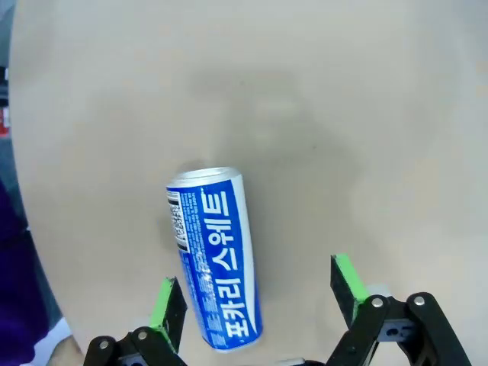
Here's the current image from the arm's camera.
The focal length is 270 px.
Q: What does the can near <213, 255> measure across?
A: I'd say 4.8 centimetres.
